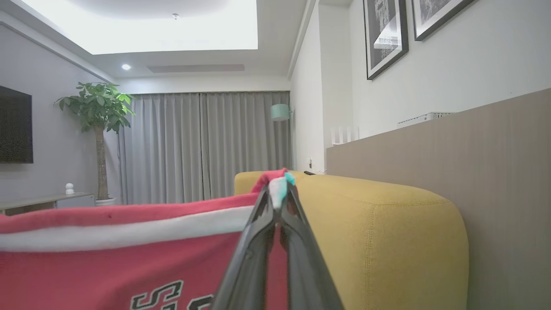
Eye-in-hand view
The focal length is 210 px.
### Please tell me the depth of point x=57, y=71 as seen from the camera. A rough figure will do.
Its depth is about 2.4m.

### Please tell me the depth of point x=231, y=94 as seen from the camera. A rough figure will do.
Its depth is about 3.6m.

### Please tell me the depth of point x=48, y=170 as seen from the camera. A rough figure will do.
Its depth is about 2.3m.

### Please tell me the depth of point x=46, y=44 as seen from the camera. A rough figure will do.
Its depth is about 2.2m.

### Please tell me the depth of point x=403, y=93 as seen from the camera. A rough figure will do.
Its depth is about 1.2m.

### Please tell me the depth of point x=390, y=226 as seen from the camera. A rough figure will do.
Its depth is about 0.5m.

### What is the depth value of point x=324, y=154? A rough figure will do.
Approximately 1.8m.

